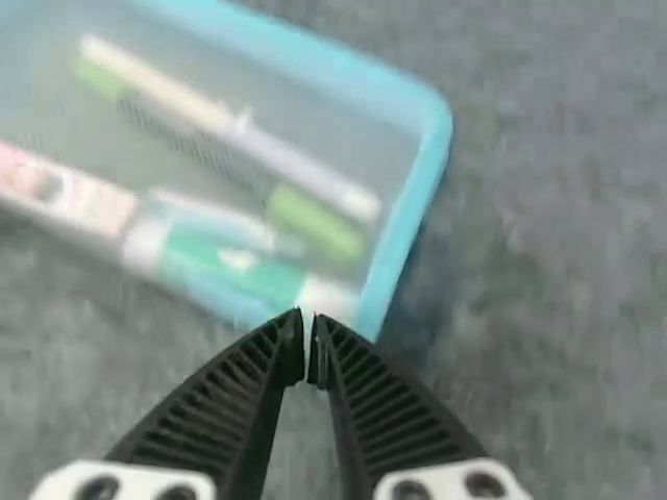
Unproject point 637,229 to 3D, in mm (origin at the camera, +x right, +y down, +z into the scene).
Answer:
(130, -9, 208)

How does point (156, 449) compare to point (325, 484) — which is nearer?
point (156, 449)

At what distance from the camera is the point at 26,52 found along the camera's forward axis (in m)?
0.20

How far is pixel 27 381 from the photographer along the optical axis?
0.493 feet

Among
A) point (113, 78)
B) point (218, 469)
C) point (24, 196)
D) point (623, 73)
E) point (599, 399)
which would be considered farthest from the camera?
point (623, 73)

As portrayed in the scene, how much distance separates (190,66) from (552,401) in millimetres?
205

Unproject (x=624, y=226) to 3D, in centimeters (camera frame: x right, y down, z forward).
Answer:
(12.4, -1.1, 20.8)

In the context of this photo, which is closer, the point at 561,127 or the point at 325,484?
the point at 325,484

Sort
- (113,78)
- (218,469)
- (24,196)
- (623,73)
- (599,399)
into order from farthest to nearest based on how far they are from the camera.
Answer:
(623,73) > (113,78) > (599,399) > (24,196) > (218,469)

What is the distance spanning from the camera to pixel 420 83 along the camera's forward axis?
22.9 centimetres

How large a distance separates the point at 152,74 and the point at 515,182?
16.8 cm

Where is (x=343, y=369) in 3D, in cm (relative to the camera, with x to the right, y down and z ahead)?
(0.0, 2.7, 10.9)

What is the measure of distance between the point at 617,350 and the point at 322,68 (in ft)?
0.56

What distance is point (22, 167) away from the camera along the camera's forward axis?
151 millimetres

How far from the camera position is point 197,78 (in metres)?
0.21

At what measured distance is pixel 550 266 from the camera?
7.64 inches

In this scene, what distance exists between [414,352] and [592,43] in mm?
208

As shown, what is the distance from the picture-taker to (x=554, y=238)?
0.657 ft

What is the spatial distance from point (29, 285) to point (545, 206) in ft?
0.67

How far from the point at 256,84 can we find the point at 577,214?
0.15 metres

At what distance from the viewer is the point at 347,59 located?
0.703 ft

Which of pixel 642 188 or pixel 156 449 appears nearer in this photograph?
pixel 156 449

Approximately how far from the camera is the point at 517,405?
6.62 inches
